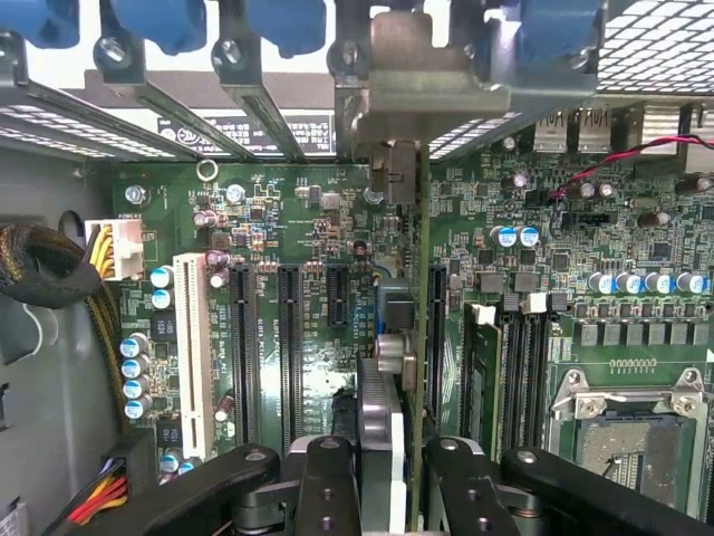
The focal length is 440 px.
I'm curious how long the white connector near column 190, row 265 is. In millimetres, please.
Approx. 85 mm
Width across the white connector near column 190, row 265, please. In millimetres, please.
Approx. 13 mm
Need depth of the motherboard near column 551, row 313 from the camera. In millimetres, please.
Approx. 191 mm
